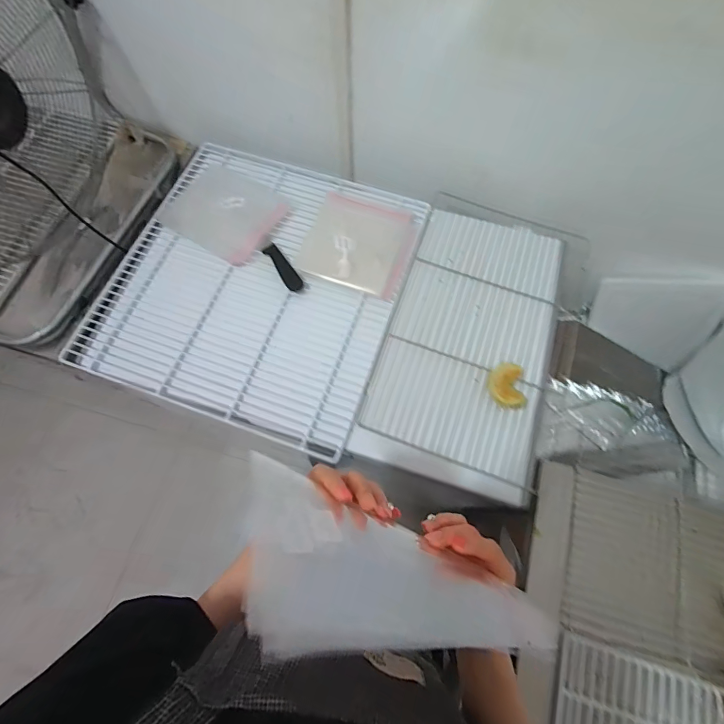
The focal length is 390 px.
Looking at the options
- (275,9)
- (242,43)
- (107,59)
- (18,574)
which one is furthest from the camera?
(18,574)

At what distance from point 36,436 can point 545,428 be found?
66.23 inches

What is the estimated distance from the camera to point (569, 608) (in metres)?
0.589

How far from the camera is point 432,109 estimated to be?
66.5cm

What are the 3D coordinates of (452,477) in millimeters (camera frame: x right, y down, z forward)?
(146, 187, 627)

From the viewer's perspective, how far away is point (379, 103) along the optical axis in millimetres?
683

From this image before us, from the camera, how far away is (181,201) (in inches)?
31.06

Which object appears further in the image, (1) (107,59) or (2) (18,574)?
(2) (18,574)

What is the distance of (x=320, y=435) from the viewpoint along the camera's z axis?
63.3 cm

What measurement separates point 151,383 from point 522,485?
62.9cm

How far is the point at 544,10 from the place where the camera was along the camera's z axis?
537 millimetres

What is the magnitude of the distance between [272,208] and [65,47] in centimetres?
42.4

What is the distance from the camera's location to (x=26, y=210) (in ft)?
2.529

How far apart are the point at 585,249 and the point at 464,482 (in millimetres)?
511

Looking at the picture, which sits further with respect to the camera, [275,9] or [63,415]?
[63,415]

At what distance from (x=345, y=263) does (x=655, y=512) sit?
0.684 meters

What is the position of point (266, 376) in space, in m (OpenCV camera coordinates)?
(-0.166, 0.025, 0.670)

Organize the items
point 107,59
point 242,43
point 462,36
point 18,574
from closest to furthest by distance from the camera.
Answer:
point 462,36, point 242,43, point 107,59, point 18,574

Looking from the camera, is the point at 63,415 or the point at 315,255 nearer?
the point at 315,255

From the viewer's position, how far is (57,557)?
125.0 centimetres

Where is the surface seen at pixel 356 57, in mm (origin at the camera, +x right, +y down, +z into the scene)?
(-9, -500, 636)

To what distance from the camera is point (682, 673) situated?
1.803 ft

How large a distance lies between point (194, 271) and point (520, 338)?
619 mm
